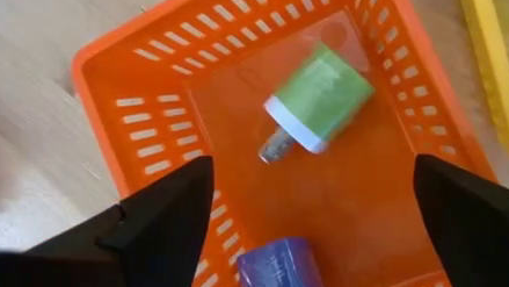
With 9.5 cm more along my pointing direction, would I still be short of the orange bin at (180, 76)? no
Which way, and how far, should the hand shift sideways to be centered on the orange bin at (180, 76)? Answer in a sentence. Laterally, the orange bin at (180, 76) lies away from the gripper tips by 5.8 cm left.
